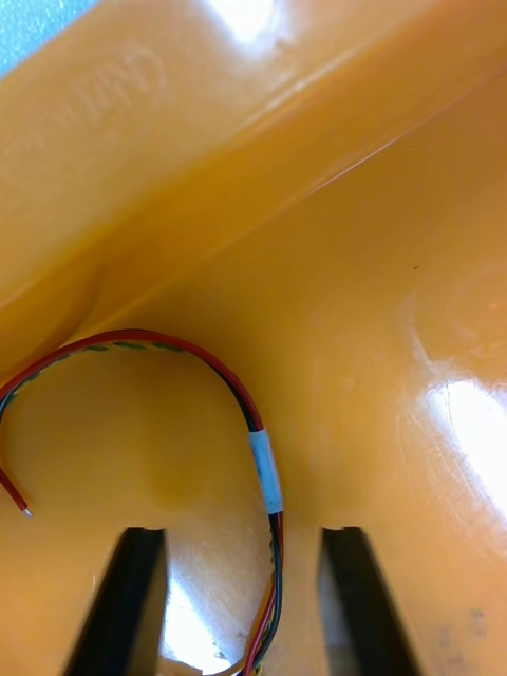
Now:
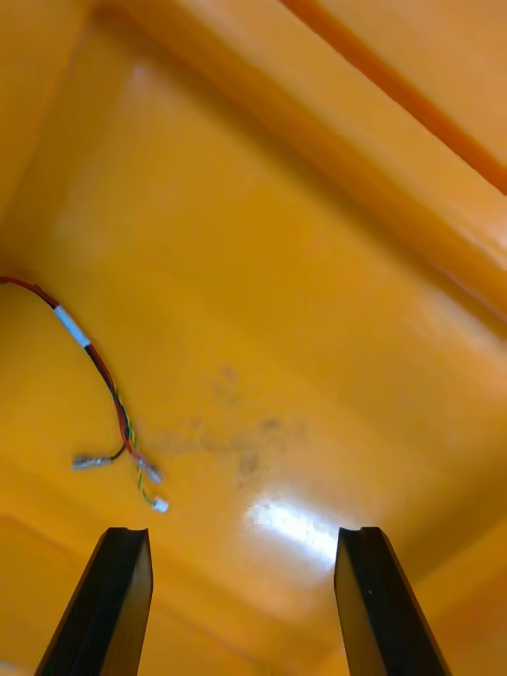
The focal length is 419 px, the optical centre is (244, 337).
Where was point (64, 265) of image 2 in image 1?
[303, 366]
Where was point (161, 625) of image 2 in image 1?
out of view
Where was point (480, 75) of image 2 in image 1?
out of view
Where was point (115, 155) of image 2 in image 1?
[491, 236]
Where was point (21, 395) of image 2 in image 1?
[92, 541]
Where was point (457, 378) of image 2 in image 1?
out of view
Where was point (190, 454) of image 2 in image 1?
out of view
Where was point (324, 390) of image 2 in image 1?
out of view
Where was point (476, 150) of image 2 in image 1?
out of view
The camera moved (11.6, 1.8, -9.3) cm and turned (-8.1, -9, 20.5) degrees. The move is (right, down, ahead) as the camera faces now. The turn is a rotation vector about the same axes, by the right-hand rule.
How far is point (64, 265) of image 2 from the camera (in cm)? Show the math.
Match in image 1: (303, 366)
Lens distortion: small
Corrected for the turn = (303, 366) rotated by (8.1, 9, -20.5) degrees = (367, 272)
Parallax in x = 367 − 64 = 303 px
Pixels from centre = 367 − 244 = 123 px
Depth = (focal length × move right − pixels from centre × move ahead) ÷ parallax = (419 × 11.6 − 123 × (-9.3)) ÷ 303 = (4860.4 − (-1143.9)) ÷ 303 = 6004.3 ÷ 303 = 19.8 cm
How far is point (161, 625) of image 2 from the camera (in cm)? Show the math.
Match in image 1: out of view, so can't triangulate
Estimated depth ≈ 26.8 cm
